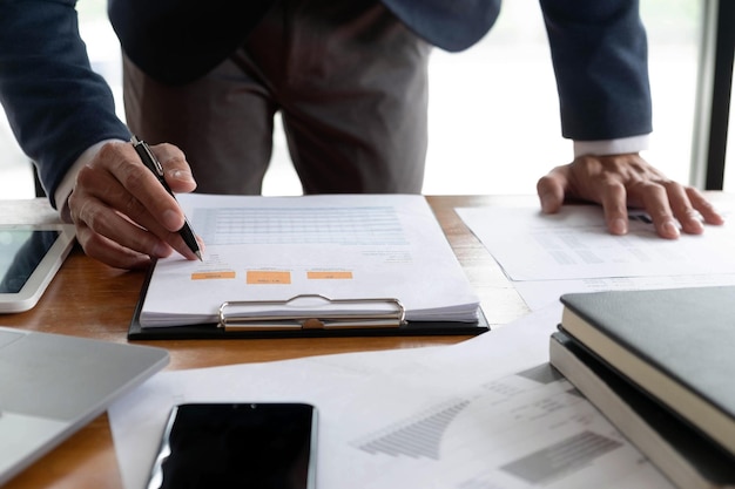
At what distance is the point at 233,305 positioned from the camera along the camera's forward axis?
680mm

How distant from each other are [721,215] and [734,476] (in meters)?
0.70

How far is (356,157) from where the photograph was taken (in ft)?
4.64

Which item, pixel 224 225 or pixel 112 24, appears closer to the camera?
pixel 224 225

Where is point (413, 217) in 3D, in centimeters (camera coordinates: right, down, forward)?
(6, -3, 93)

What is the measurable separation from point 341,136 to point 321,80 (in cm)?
11

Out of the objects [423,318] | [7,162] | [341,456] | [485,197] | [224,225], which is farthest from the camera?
[7,162]

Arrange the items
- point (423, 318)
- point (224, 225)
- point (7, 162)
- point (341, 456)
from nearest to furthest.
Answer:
point (341, 456)
point (423, 318)
point (224, 225)
point (7, 162)

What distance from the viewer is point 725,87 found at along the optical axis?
2455 mm

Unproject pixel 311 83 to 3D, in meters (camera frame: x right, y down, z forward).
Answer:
(-0.09, -0.27, 1.33)

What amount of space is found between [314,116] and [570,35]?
446 millimetres

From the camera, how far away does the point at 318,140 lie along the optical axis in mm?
1398

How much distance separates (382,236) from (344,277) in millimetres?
133

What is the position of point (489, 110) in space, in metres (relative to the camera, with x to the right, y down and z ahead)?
(0.45, -0.50, 2.92)

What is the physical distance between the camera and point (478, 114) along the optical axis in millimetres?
2922

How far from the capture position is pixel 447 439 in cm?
49

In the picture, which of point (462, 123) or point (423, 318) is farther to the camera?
point (462, 123)

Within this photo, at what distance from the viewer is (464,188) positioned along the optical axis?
2928 mm

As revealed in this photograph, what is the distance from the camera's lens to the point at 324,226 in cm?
89

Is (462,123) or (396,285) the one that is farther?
(462,123)

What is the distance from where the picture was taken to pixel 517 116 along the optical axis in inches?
115

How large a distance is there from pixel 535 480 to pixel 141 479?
228 millimetres

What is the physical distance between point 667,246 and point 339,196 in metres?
0.41
